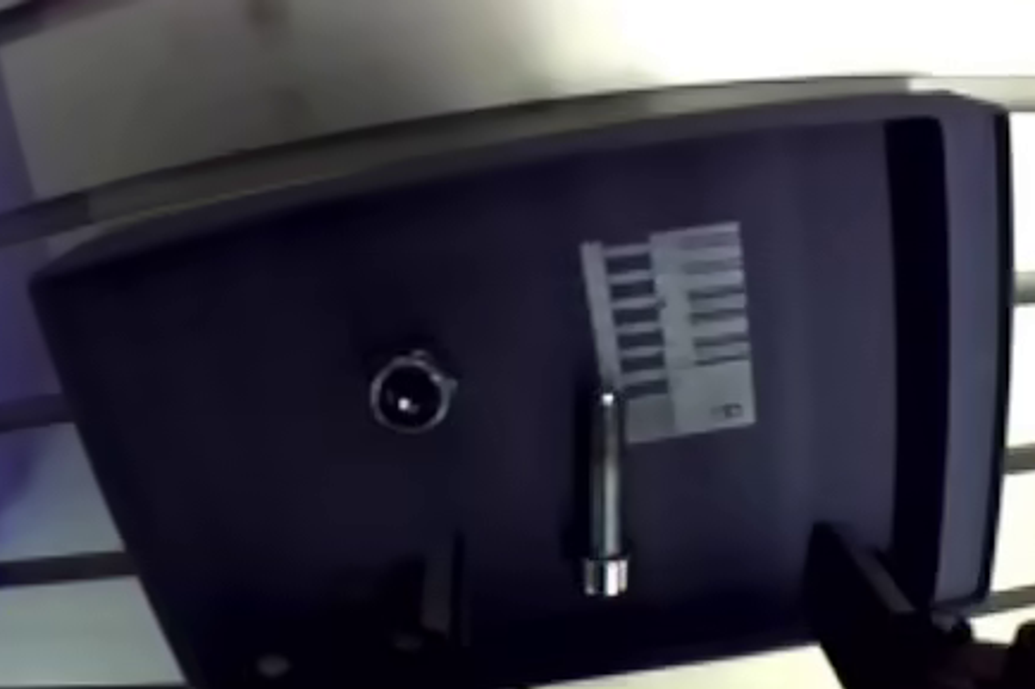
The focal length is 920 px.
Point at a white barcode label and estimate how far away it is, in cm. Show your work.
Position in the image: (666, 284)
Edges: (597, 345), (747, 322)
Size in the image = sqrt((747 - 597)^2 + (345 - 322)^2) = 152 px
Real size ≈ 3.5 cm
Depth = focal length * real size / size in the image = 920 * 3.5 / 152 = 21.2 cm
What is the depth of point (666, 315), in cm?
20.1
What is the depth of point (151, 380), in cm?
20.9
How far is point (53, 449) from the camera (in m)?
0.233
